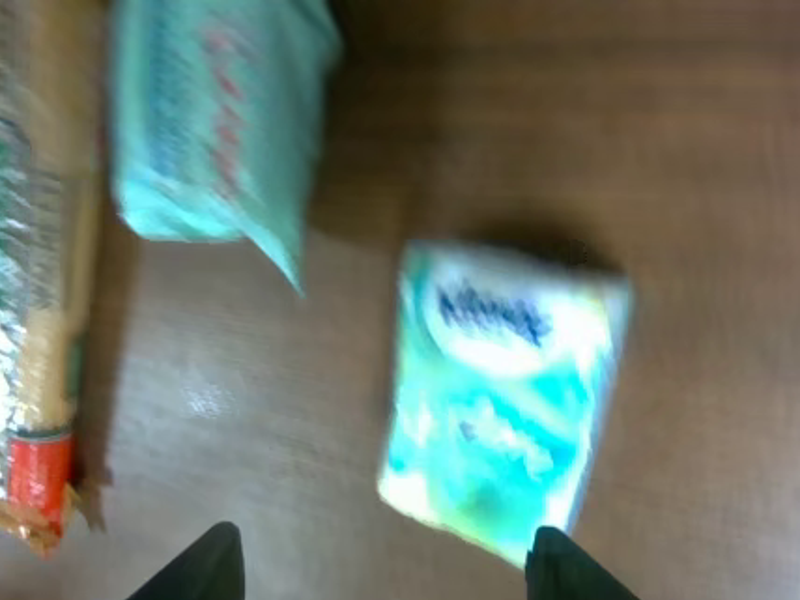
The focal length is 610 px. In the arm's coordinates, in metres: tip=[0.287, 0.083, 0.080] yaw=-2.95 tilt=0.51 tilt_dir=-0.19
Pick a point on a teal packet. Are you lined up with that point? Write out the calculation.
Teal packet: pixel (511, 329)
Going straight down, the gripper lands at: (503, 419)
Error right in the image ≈ 0.001 m
Error up in the image ≈ 0.023 m
Image right, in the arm's axes = (cos(yaw), sin(yaw)) = (cos(-2.95), sin(-2.95)) = (-0.982, -0.190)
Image up, in the arm's axes = (-sin(yaw), cos(yaw)) = (0.190, -0.982)
Move = error right × image right + error up × image up = 0.001 × (-0.982, -0.190) + 0.023 × (0.190, -0.982) = (0.003, -0.023) m
Goal = tip + move = (0.287, 0.083) + (0.003, -0.023) = (0.290, 0.060) m
Length of the move = √(0.003² + (-0.023)²) = 0.023 m
Lined up (within 0.02 m)? 0.023 ≥ 0.02, so no
